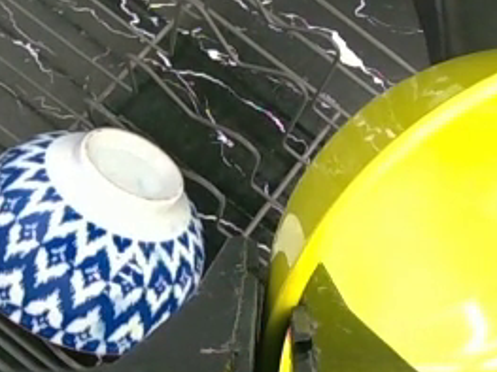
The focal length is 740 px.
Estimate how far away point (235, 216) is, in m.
0.424
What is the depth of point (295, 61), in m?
0.465
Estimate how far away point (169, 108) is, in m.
0.436
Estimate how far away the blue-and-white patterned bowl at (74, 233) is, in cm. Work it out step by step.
Actual size ≈ 9.6 cm
Opposite edges: (6, 315), (166, 155)
Apparent size = √((166 − 6)² + (315 − 155)²) = 226 px
Distance = focal length × actual size / apparent size = 740 × 9.6 / 226 = 31.4 cm
